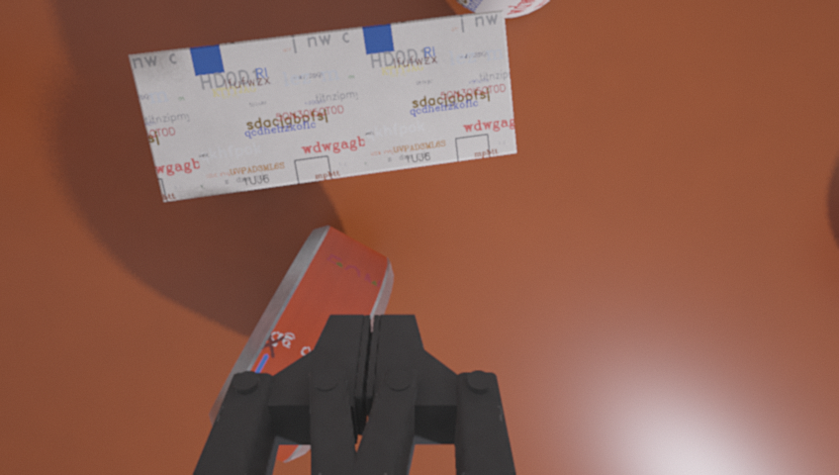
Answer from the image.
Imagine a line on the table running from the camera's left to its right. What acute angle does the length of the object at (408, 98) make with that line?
around 8°

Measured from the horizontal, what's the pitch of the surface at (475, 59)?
around 0°

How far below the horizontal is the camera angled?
around 78°

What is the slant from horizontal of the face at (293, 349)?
around 15°

